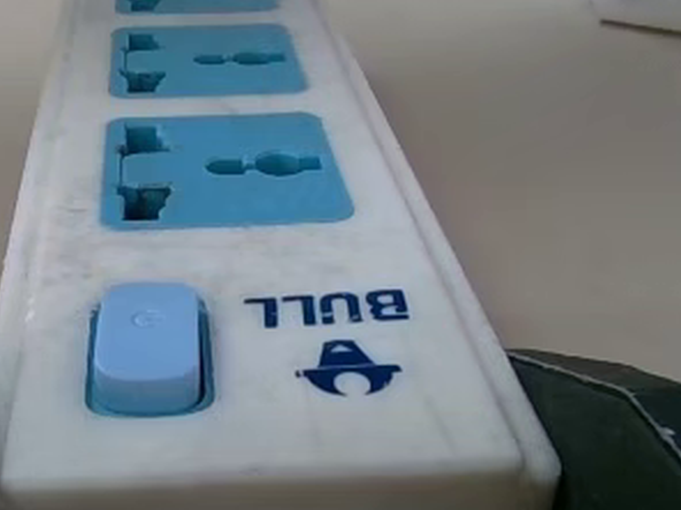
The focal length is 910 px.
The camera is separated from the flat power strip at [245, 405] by 85 millimetres.
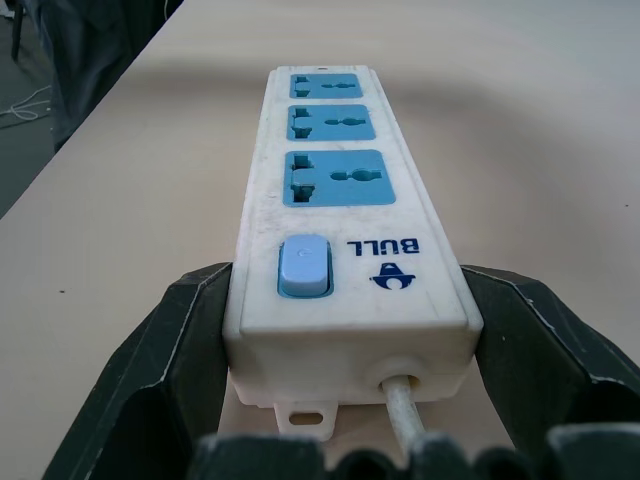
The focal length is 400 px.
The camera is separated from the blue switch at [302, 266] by 86 millimetres.
